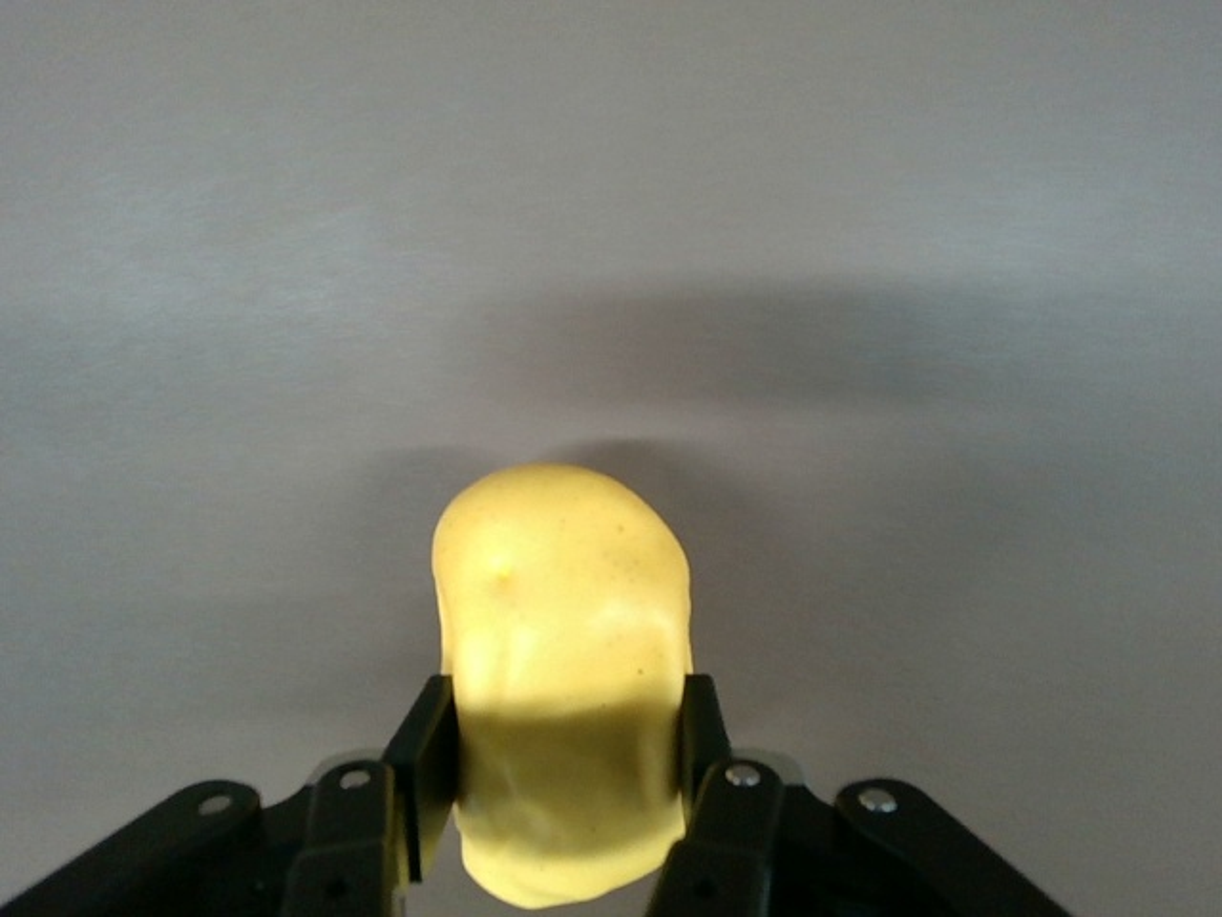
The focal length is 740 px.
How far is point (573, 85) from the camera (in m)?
0.18
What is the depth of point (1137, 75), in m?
0.18
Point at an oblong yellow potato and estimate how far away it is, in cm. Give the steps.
Pixel: (558, 568)
Edge pixels: (455, 692), (685, 673)
Span in pixels = √((685 - 455)² + (692 - 673)²) = 231 px
Physical span ≈ 4.4 cm
Distance = focal length × physical span / span in pixels = 740 × 4.4 / 231 = 14.1 cm
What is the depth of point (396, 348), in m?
0.19
